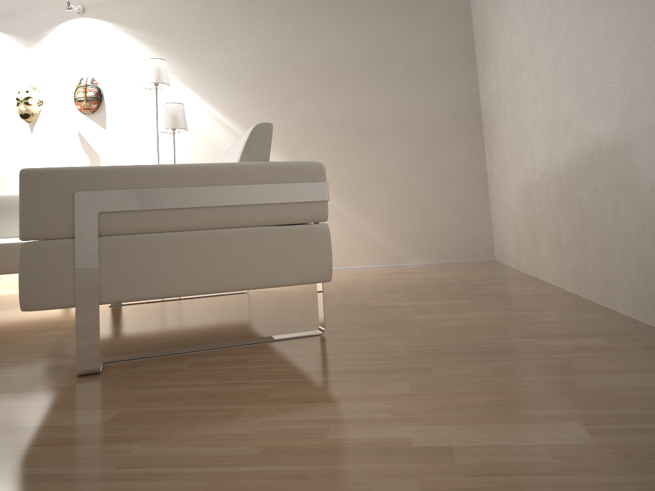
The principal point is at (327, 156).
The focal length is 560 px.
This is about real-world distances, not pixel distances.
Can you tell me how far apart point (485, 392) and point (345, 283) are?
7.36ft

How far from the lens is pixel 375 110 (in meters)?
4.53

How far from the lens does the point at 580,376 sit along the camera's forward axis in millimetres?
1240

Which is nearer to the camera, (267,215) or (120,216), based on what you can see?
(120,216)

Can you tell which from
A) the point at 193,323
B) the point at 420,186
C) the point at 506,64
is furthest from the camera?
the point at 420,186

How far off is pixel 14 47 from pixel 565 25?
4631mm

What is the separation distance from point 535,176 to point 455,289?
0.73 m

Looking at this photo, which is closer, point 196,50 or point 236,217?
point 236,217

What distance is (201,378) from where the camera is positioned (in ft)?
4.66

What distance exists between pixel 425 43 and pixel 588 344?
11.0 ft

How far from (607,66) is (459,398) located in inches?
50.2

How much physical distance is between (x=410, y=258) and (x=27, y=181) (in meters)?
3.27

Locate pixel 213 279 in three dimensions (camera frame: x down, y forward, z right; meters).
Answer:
(0.37, 1.66, -0.34)

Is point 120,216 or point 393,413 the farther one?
point 120,216

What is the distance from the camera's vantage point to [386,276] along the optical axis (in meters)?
3.65

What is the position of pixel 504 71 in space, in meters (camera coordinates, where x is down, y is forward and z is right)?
(-0.52, 3.48, 1.10)

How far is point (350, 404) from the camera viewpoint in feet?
3.77

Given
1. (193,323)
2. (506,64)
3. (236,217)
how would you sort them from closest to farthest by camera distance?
(236,217)
(193,323)
(506,64)

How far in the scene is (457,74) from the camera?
448 centimetres

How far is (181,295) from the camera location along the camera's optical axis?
1628 millimetres

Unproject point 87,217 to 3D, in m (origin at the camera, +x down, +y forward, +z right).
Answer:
(0.17, 1.57, -0.67)

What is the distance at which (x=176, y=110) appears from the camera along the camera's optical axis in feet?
13.3

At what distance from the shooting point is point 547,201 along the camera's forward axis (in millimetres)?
2727
